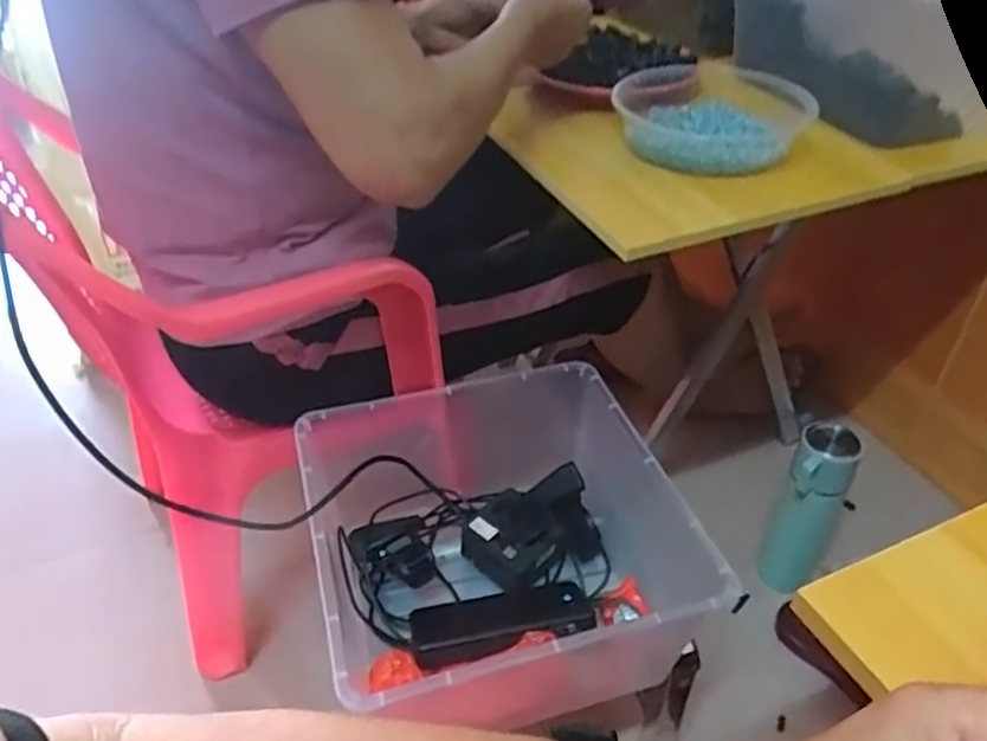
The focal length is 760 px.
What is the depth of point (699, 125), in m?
0.749
